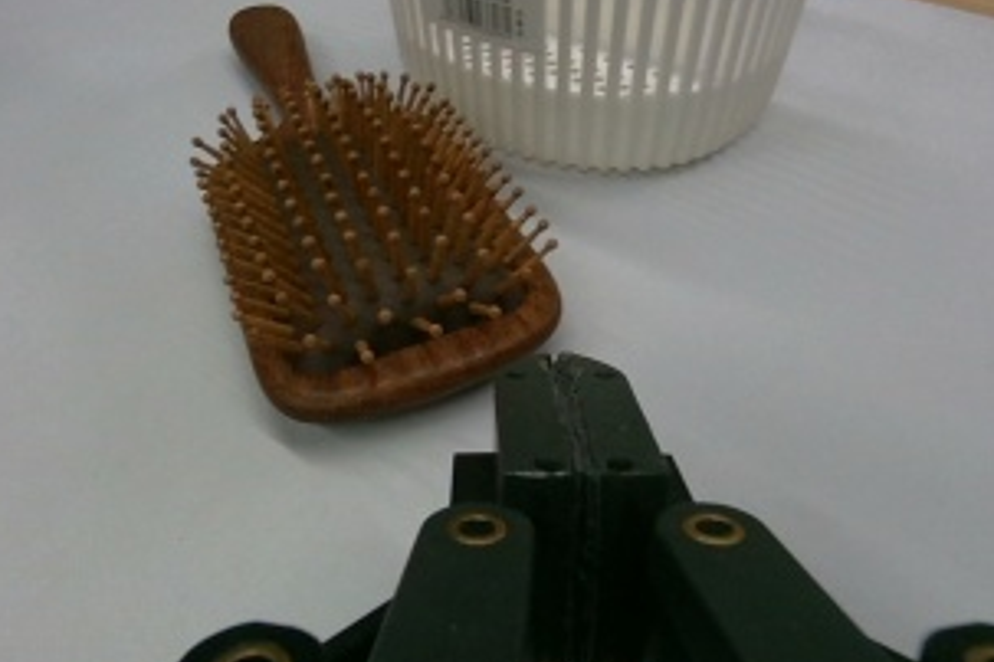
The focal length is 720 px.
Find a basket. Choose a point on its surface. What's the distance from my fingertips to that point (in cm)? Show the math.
Where the fingertips would meet: at (550, 411), depth ~ 11.2 cm
Basket: at (605, 57), depth ~ 21.5 cm
Forward = object depth - fingertip depth = 21.5 - 11.2 = 10.3 cm
Right of the fingertips ~ 2.5 cm
Down from the fingertips ~ -10.1 cm
Straight-line distance = sqrt(forward**2 + right**2 + down**2) = sqrt(10.3**2 + 2.5**2 + (-10.1)**2) = 14.6 cm
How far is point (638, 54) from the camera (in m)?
0.212
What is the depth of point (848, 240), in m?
0.223
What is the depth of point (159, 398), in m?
0.190
